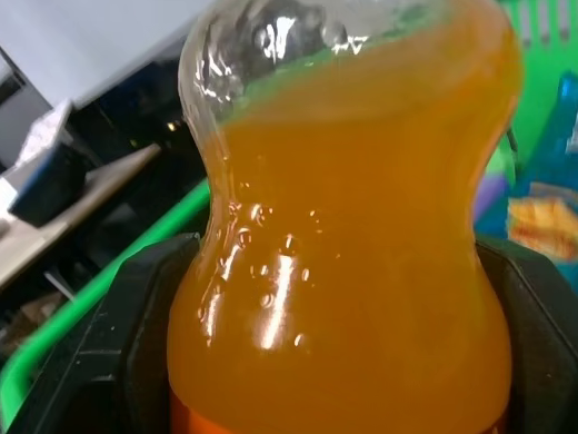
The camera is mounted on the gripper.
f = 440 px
1. Camera-to-point at 402,387 range? Use a full sentence.
The point at 402,387 is at a depth of 0.060 m.
2. If I'm looking through this camera, how far away is the point at 268,191? Use a full sentence.
The z-distance from the camera to the point at 268,191 is 0.070 m.
3. need distance the point at 177,385 to the point at 268,191
Use a full sentence.
The actual distance between the point at 177,385 and the point at 268,191 is close to 0.033 m.
